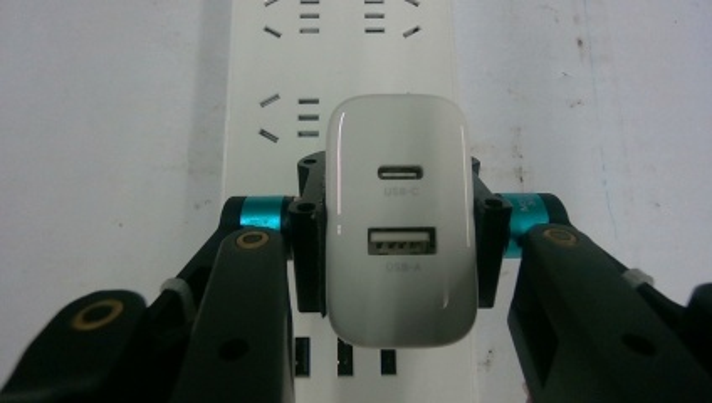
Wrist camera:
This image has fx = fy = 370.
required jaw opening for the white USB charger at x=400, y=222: 3.4 cm
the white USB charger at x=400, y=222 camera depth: 8.5 cm
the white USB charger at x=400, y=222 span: 6.0 cm
